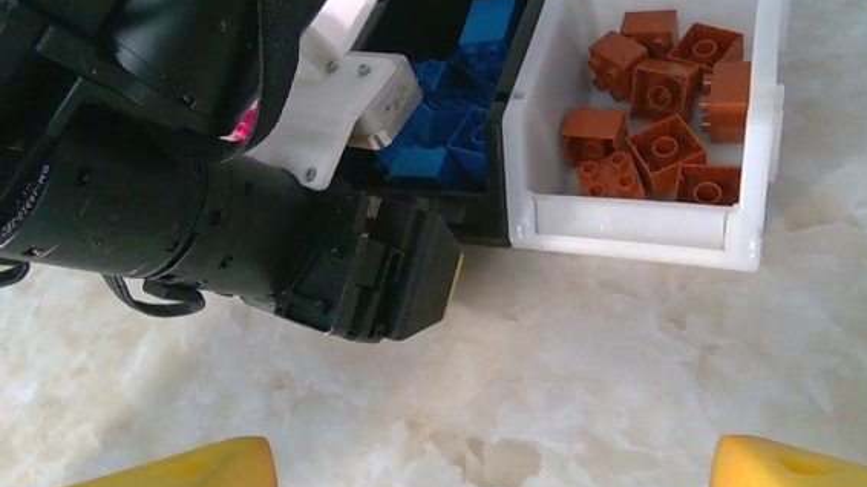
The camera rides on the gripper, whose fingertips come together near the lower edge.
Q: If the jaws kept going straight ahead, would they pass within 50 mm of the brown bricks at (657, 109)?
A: No.
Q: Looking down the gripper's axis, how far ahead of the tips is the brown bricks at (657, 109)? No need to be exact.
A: About 269 mm.
